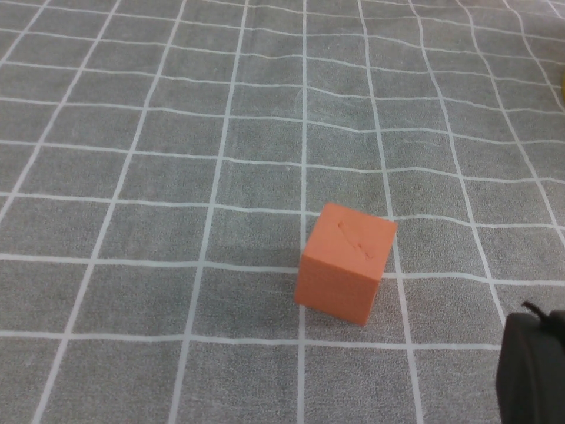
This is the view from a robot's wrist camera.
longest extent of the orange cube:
49 mm
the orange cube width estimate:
34 mm
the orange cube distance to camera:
222 mm
